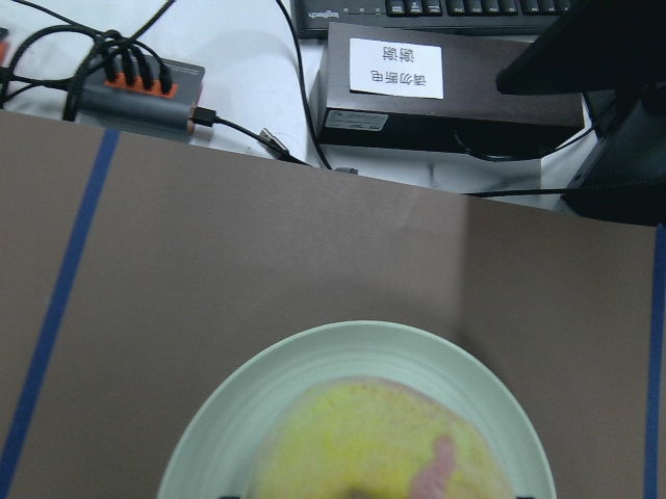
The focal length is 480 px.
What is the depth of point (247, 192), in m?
0.33
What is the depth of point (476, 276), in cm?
33.9
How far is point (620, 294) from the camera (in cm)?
35.2
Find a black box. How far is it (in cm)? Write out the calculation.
Position in the image: (482, 120)
Opposite edges: (444, 151), (455, 35)
Size in pixels = sqrt((455 - 444)^2 + (151 - 35)^2) = 117 px
Real size ≈ 10.0 cm
Depth = focal length * real size / size in pixels = 480 * 10.0 / 117 = 41.0 cm
